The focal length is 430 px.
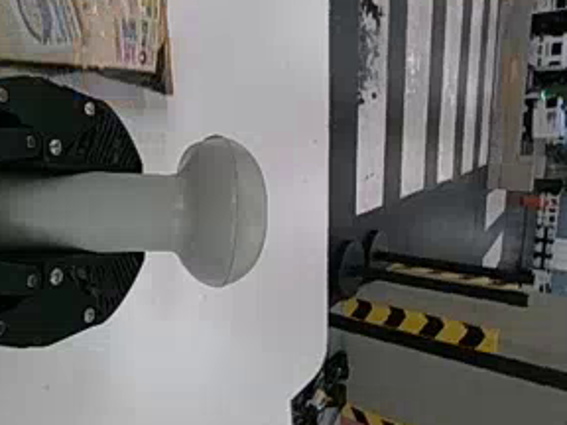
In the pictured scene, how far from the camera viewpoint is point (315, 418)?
84.10 inches

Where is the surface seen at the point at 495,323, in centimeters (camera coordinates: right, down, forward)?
(103.9, 54.7, 211.5)

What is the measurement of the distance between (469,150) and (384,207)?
2495mm

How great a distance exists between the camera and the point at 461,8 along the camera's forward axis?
389.7cm

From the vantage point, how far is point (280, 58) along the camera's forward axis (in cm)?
44.6

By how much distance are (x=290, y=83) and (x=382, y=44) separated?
2307mm

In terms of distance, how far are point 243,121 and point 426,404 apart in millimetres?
2213

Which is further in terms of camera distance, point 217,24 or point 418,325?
point 418,325

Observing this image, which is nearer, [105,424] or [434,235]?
[105,424]

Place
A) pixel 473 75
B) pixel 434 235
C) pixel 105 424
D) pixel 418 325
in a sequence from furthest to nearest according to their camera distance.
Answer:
1. pixel 473 75
2. pixel 434 235
3. pixel 418 325
4. pixel 105 424

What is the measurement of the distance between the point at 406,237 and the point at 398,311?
110.3 centimetres

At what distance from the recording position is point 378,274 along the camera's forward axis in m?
2.266

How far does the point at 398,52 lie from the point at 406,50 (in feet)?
0.479

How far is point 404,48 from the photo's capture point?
2.817m

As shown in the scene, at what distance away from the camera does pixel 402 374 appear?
2251 millimetres

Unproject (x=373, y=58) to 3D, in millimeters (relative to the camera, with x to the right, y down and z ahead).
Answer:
(507, -880, 2425)

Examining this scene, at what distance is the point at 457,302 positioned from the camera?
7.617 feet

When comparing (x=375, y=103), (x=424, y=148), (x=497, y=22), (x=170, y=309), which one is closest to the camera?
(x=170, y=309)

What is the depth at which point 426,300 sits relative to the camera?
2.330 m

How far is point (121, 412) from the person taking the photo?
0.327m

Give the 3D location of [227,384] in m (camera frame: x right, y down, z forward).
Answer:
(-0.057, 0.174, 0.430)

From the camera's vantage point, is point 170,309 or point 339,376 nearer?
point 170,309

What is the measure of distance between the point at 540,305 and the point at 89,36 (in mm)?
2668
